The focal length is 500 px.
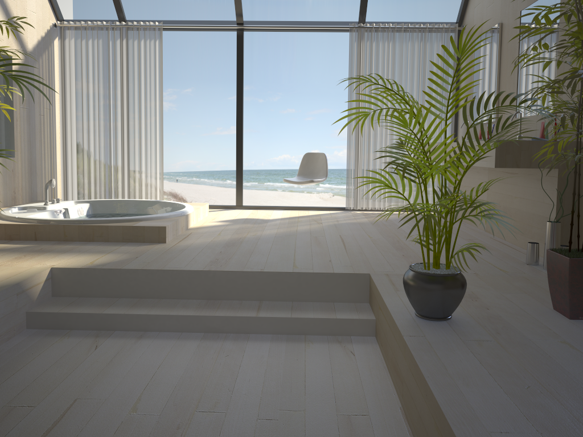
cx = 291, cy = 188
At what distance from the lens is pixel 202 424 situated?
1.76 meters

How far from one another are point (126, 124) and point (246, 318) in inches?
150

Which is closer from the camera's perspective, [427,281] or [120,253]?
[427,281]

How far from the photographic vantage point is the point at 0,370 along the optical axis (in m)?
2.16

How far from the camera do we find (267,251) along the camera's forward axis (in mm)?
3442

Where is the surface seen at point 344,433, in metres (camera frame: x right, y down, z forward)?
(0.18, 0.83, 1.71)

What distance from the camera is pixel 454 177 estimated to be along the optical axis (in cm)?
200

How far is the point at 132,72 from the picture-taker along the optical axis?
225 inches

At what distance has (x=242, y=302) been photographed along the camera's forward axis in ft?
9.38

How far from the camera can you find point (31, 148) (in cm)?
521

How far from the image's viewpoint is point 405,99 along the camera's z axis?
6.99 feet

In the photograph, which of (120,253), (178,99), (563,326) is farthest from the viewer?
(178,99)

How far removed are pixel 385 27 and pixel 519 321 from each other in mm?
4169

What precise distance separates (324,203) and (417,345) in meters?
14.3

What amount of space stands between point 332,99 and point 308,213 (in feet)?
35.3

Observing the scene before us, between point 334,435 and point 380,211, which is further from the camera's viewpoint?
point 380,211

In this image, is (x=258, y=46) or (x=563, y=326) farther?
(x=258, y=46)

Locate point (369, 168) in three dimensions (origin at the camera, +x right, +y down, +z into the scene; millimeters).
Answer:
(875, -220, 5675)

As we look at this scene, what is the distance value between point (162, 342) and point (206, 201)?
13.6 m

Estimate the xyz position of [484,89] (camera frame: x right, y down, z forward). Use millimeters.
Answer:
(1847, -946, 4831)

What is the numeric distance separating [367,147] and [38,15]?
3803 millimetres

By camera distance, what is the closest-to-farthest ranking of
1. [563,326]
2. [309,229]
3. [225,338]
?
[563,326] < [225,338] < [309,229]

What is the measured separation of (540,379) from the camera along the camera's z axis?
1.55 m
